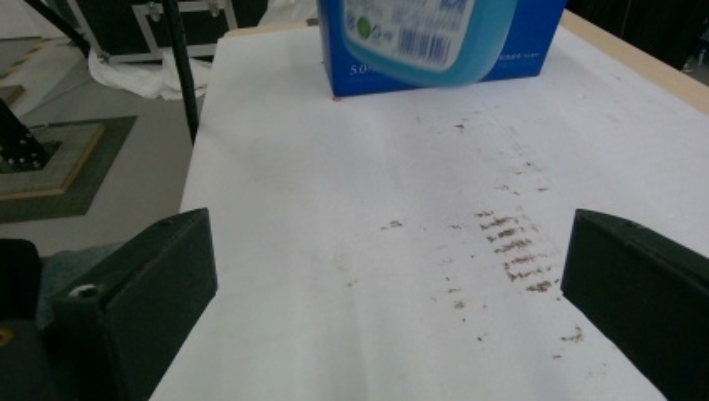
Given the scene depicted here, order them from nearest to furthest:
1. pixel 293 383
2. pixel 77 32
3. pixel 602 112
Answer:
pixel 293 383 < pixel 602 112 < pixel 77 32

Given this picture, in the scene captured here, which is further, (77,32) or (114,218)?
(77,32)

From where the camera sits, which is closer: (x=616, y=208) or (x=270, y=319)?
(x=270, y=319)

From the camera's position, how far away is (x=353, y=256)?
0.25m

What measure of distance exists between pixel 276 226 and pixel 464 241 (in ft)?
0.45

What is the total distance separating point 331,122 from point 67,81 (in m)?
2.14

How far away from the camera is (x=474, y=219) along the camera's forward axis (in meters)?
0.27

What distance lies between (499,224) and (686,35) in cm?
180.7

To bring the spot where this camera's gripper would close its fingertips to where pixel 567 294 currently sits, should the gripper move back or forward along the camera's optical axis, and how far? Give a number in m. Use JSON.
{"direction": "back", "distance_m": 0.018}

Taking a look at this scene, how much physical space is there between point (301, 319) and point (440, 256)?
0.331ft

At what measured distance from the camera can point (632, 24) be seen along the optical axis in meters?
1.39

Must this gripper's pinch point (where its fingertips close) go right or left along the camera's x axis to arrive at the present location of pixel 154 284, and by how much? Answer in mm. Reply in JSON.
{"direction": "left", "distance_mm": 45}

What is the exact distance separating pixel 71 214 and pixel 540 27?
55.49 inches

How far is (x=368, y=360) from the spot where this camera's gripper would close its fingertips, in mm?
120

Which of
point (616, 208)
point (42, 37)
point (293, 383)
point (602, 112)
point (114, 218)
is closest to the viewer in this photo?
point (293, 383)

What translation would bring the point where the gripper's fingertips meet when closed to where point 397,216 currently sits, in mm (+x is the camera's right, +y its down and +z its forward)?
(24, 6, 163)

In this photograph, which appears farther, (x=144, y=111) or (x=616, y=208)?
(x=144, y=111)

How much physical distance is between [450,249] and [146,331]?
0.21m

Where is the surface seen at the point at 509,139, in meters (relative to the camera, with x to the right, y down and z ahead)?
(0.145, -0.057, 0.339)

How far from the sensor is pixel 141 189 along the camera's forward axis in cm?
126.3

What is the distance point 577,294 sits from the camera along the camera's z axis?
0.298 feet

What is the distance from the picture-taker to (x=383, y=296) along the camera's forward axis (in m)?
0.23

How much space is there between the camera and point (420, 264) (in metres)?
0.24

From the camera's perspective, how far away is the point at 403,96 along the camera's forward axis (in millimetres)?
400

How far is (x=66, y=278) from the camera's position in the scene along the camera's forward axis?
0.35 metres

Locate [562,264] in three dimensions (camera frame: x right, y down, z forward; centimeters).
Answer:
(13.8, 4.3, 24.0)

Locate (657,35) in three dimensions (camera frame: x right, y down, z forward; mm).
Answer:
(1195, -646, 1420)
